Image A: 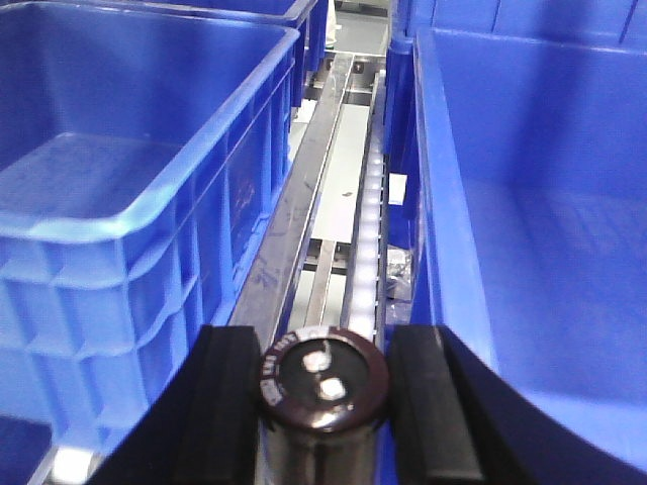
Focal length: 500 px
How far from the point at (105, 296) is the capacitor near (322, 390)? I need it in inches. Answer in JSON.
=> {"answer_in": 6.8}
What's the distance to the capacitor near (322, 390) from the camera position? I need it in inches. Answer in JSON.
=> {"answer_in": 3.8}
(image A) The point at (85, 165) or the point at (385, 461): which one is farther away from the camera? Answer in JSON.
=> {"answer": "point at (85, 165)"}
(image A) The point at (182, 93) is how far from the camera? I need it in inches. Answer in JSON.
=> {"answer_in": 23.8}
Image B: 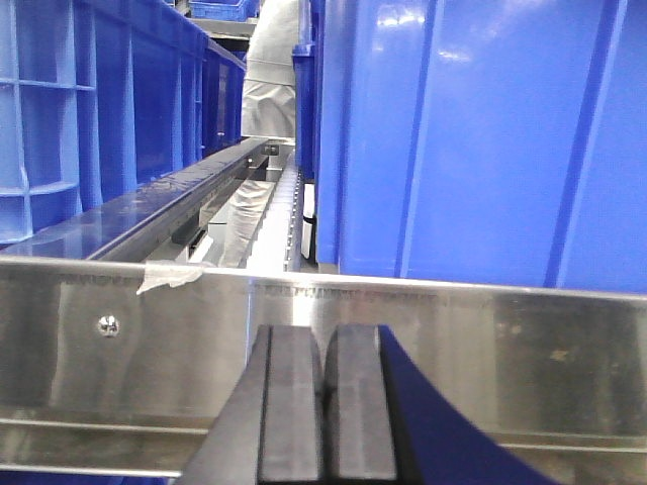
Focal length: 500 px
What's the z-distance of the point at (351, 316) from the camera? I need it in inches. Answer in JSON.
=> {"answer_in": 8.5}
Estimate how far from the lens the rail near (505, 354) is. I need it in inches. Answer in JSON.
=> {"answer_in": 8.6}
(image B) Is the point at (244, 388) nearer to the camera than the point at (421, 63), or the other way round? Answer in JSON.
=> {"answer": "point at (244, 388)"}
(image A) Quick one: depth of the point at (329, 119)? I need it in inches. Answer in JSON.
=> {"answer_in": 28.8}
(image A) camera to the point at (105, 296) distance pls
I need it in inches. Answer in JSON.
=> {"answer_in": 9.3}
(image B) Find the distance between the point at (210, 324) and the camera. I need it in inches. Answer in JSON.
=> {"answer_in": 8.2}
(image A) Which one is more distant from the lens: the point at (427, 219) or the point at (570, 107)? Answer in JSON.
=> {"answer": "point at (570, 107)"}
